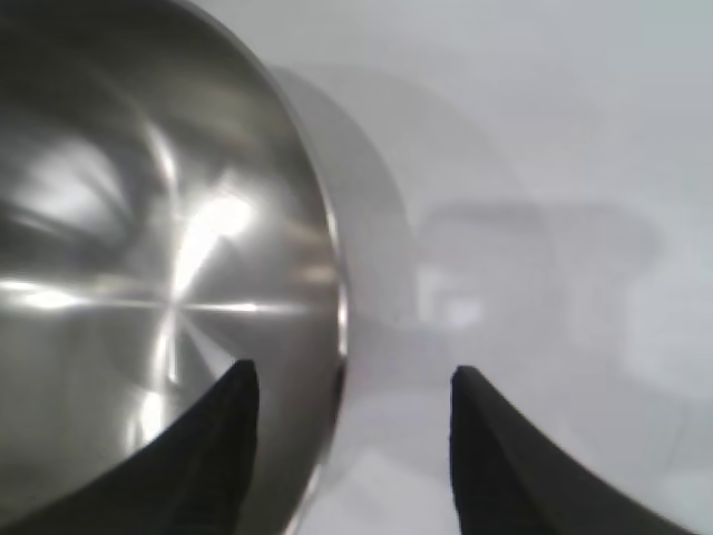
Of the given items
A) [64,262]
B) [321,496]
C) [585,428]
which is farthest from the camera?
[64,262]

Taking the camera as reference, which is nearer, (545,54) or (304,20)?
(545,54)

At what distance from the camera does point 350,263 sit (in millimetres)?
263

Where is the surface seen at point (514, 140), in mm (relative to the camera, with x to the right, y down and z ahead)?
(67, -49, 248)

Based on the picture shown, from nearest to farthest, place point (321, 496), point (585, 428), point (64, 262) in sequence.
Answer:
point (585, 428) < point (321, 496) < point (64, 262)

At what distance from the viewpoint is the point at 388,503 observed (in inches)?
9.76

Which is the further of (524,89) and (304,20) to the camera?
(304,20)

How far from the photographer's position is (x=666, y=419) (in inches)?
8.68

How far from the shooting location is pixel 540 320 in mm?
237

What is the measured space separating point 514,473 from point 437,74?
0.696 ft

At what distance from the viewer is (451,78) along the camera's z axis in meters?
0.259

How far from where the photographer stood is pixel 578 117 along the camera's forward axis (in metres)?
0.241

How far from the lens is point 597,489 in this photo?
78 millimetres

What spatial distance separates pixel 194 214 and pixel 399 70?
0.395 feet

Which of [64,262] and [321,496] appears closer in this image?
[321,496]

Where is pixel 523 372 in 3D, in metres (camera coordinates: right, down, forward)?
(0.067, 0.049, 0.237)

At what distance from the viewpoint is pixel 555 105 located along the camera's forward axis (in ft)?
0.803

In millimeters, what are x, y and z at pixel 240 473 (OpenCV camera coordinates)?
(-22, 41, 107)

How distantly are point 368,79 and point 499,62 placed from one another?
0.060m

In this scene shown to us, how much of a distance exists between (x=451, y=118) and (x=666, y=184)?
0.300ft

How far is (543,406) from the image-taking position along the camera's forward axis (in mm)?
234

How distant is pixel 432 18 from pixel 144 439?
23.8 cm

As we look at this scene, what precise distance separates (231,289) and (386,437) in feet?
0.328
